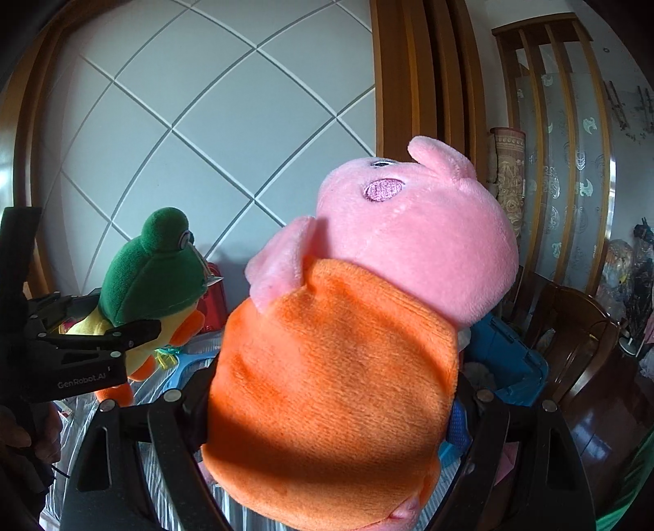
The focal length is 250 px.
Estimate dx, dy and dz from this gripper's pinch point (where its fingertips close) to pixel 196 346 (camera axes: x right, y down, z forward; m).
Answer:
(-0.421, 0.191, 0.585)

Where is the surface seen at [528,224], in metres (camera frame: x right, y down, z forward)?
(1.053, -0.270, 0.982)

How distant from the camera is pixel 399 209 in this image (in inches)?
3.76

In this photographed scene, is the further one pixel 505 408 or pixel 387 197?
pixel 387 197

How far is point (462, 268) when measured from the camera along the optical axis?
0.275ft

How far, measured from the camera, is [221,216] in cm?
79.1

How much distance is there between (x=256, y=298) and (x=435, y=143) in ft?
0.350

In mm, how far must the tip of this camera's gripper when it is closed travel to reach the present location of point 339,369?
54

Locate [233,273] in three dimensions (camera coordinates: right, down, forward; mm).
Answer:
(-340, -11, 873)

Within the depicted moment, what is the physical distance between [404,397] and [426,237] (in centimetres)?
5.7

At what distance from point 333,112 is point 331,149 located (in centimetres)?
14.4

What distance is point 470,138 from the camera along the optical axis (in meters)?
0.756

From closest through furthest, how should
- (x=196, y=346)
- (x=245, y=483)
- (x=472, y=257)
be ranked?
(x=245, y=483), (x=472, y=257), (x=196, y=346)

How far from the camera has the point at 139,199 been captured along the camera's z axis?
2.223 feet

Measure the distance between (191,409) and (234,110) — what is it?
34.83 inches

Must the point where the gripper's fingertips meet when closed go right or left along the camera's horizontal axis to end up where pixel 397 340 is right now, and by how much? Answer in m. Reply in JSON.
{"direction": "right", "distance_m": 0.023}

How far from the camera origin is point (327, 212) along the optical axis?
113mm

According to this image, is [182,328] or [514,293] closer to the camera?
[182,328]

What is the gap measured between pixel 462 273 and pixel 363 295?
0.127ft

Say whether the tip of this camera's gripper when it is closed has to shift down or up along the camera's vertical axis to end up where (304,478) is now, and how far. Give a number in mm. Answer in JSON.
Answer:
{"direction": "down", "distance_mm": 28}

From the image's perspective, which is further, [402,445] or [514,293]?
[514,293]

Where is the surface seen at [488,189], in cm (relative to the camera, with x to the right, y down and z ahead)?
(70.8, -38.2, 88.7)

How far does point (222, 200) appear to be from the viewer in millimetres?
773

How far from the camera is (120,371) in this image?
9.6 centimetres

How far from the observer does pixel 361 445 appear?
0.212 feet

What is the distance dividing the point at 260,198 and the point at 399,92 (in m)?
0.613

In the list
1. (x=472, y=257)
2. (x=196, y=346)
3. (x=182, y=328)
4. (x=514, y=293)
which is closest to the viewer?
(x=472, y=257)
